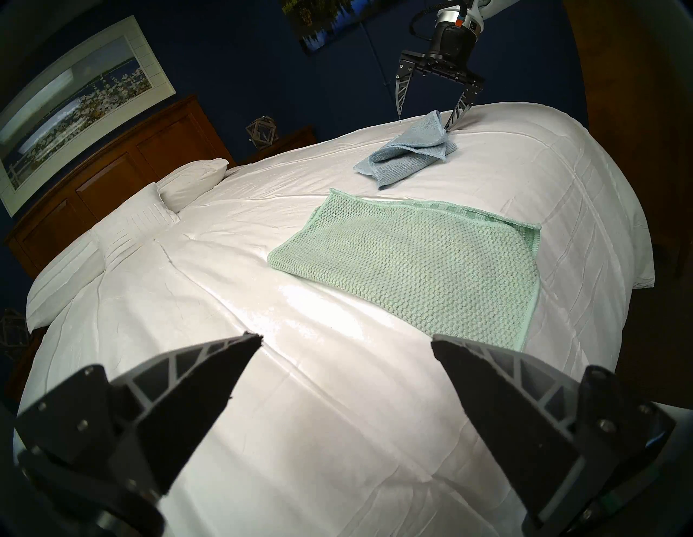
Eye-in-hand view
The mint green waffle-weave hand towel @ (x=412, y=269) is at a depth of 22.8cm.
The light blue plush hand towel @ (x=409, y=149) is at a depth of 37.4cm.
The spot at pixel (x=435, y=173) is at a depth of 34.3cm.
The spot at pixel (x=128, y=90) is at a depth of 142.1cm.
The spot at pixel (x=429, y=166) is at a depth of 36.7cm.
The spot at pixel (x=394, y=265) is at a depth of 23.8cm.
